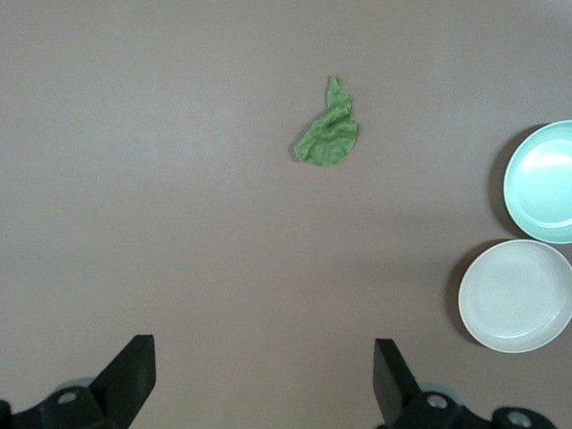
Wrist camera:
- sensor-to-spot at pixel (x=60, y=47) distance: 23.9 inches
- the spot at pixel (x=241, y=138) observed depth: 24.4 inches
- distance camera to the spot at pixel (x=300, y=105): 24.0 inches
